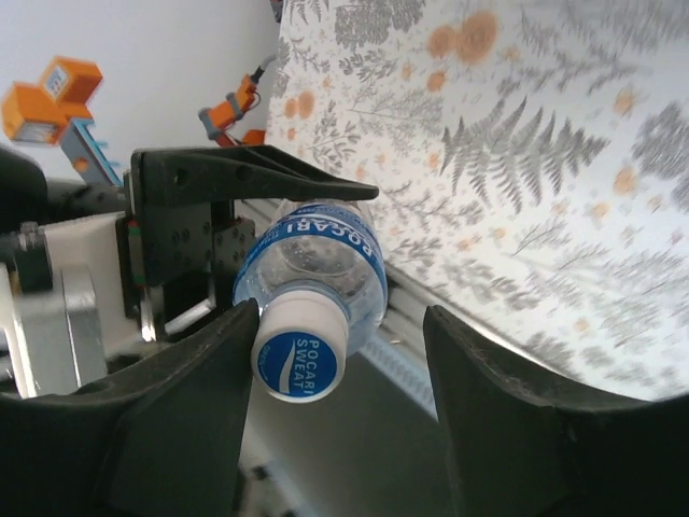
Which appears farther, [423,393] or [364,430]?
[364,430]

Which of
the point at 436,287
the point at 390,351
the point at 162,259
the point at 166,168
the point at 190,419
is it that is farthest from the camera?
the point at 390,351

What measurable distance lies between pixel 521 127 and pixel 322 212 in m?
0.278

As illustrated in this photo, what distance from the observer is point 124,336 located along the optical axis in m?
0.190

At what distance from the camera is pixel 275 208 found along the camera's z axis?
0.687 meters

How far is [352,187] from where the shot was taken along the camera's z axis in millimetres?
230

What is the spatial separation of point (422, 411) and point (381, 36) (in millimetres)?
443

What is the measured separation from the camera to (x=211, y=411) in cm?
9.6

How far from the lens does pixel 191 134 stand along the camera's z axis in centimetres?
69.8

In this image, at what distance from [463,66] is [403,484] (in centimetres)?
49.0

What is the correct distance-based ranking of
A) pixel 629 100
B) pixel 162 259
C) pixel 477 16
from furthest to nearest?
pixel 477 16 > pixel 629 100 > pixel 162 259

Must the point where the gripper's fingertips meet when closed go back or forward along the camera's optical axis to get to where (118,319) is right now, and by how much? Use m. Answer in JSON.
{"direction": "forward", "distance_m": 0.038}

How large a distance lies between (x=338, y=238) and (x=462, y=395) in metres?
0.078

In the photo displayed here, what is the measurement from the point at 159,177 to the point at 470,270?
330mm

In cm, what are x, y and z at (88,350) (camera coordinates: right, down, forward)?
(-8.9, 3.2, 14.5)

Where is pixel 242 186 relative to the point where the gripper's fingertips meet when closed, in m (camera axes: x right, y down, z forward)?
(-0.048, -0.053, 0.053)

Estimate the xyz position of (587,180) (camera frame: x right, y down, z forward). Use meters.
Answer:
(0.194, -0.061, 0.338)

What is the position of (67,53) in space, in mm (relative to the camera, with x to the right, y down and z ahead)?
(-367, -267, 551)

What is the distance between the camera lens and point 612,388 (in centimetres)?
33.7

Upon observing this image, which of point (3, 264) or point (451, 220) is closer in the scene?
point (3, 264)

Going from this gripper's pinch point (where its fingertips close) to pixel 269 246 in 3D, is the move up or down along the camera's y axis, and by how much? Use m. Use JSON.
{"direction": "up", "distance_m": 0.023}

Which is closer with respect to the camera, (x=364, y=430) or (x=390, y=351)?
(x=390, y=351)

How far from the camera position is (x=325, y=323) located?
0.419 feet

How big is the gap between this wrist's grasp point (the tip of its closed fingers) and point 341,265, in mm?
18

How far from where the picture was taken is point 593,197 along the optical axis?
1.101 ft

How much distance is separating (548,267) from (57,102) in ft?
2.091

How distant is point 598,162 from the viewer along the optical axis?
0.331 m
